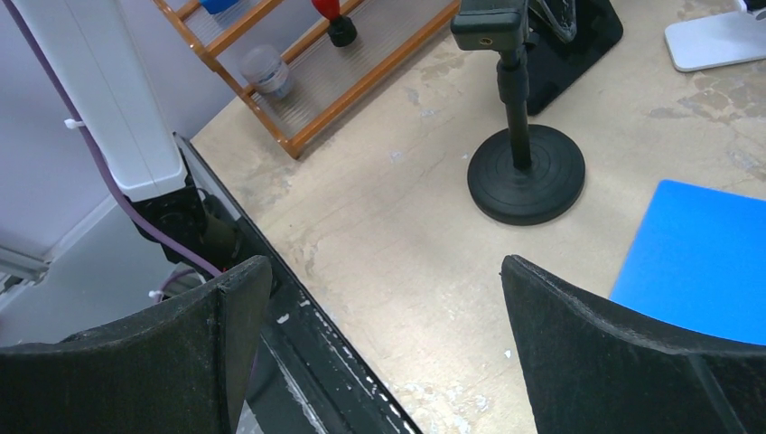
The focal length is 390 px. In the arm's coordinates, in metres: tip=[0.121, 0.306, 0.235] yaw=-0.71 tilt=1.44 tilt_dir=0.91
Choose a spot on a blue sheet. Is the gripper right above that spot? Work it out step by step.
Blue sheet: at (693, 275)
Spot straight below the gripper: (484, 369)
Error right in the picture ≈ 0.170 m
Error up in the picture ≈ 0.057 m
Picture right, in the arm's axes = (cos(yaw), sin(yaw)) = (cos(-0.71), sin(-0.71)) = (0.758, -0.652)
Picture up, in the arm's axes = (-sin(yaw), cos(yaw)) = (0.652, 0.758)
Move = error right × picture right + error up × picture up = 0.170 × (0.758, -0.652) + 0.057 × (0.652, 0.758) = (0.166, -0.068) m
New position = tip + move = (0.121, 0.306) + (0.166, -0.068) = (0.287, 0.238) m
Distance to move = √(0.166² + (-0.068)²) = 0.179 m
Lined up (within 0.02 m)? 0.179 ≥ 0.02, so no
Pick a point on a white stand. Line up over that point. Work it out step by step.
White stand: at (714, 41)
Spot straight below the gripper: (484, 369)
Error right in the picture ≈ 0.263 m
Error up in the picture ≈ 0.285 m
Picture right, in the arm's axes = (cos(yaw), sin(yaw)) = (cos(-0.71), sin(-0.71)) = (0.758, -0.652)
Picture up, in the arm's axes = (-sin(yaw), cos(yaw)) = (0.652, 0.758)
Move = error right × picture right + error up × picture up = 0.263 × (0.758, -0.652) + 0.285 × (0.652, 0.758) = (0.385, 0.045) m
New position = tip + move = (0.121, 0.306) + (0.385, 0.045) = (0.506, 0.351) m
Distance to move = √(0.385² + 0.045²) = 0.388 m
Already lined up (within 0.02 m)? 0.388 ≥ 0.02, so no
